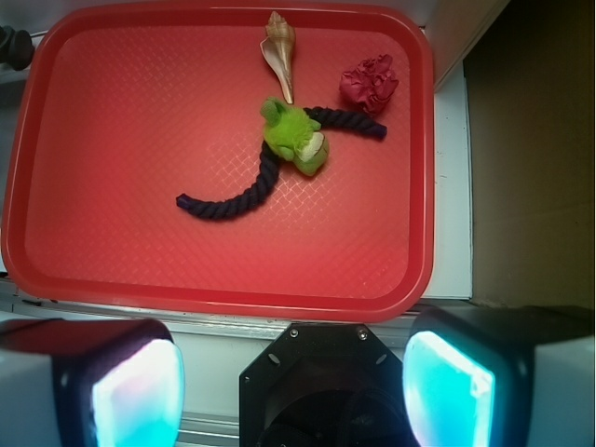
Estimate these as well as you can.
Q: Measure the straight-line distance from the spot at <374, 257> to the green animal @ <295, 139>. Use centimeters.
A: 12.9 cm
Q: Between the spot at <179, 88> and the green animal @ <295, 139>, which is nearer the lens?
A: the green animal @ <295, 139>
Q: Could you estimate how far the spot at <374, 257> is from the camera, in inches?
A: 11.2 in
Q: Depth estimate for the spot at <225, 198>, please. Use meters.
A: 0.293 m
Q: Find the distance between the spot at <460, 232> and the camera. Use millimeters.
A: 298 mm
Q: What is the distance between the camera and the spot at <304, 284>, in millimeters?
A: 283 mm
